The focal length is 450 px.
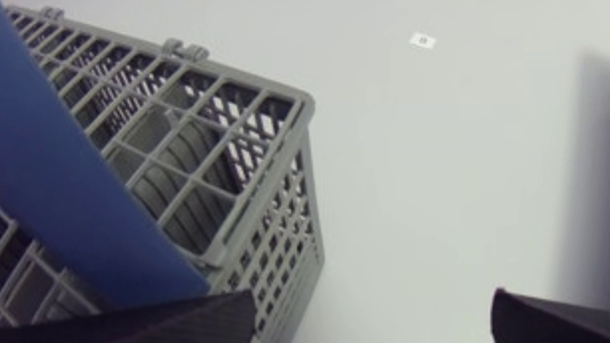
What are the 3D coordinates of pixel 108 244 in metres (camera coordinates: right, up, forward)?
(-0.037, -0.013, 0.079)

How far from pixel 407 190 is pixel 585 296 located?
118mm

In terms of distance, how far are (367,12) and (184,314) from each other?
330 millimetres

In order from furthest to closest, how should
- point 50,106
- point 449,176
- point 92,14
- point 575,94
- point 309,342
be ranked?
point 92,14
point 575,94
point 449,176
point 309,342
point 50,106

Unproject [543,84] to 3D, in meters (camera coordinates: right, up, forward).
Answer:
(0.172, 0.065, 0.294)

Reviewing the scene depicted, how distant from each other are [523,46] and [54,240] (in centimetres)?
34.7

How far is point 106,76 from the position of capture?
158mm

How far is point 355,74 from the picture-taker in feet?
1.031

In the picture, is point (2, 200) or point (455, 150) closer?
point (2, 200)

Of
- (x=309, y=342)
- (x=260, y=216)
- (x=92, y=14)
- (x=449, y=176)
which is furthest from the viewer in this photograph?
(x=92, y=14)

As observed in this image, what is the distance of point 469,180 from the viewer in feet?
0.832

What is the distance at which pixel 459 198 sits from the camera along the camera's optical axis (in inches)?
9.73

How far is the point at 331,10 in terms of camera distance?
36.3 cm

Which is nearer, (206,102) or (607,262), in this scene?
(206,102)

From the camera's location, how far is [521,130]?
27.1 cm

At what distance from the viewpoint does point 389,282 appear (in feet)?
0.733

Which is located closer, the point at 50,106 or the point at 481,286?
the point at 50,106

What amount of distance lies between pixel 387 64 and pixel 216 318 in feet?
0.872

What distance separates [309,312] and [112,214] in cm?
15.9

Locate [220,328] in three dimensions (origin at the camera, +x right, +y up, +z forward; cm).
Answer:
(-1.8, -3.1, 8.8)

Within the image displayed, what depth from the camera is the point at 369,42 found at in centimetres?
33.3

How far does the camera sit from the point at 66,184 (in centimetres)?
6.8

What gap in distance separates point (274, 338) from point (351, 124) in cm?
15.2
